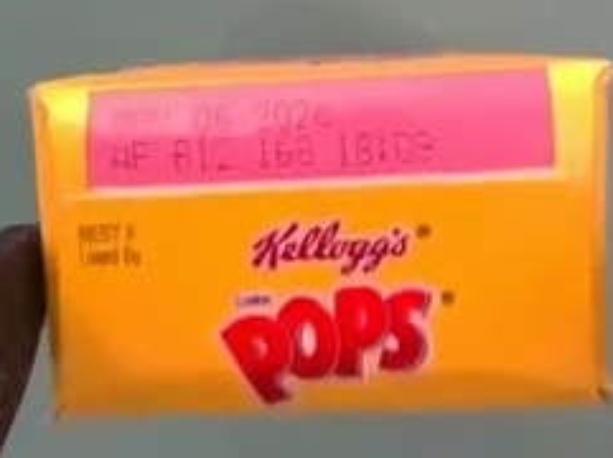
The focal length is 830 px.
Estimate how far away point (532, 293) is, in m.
0.10
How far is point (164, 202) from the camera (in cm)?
9.7
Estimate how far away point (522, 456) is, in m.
0.23
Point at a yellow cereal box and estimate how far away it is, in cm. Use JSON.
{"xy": [321, 220], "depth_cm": 9.6}
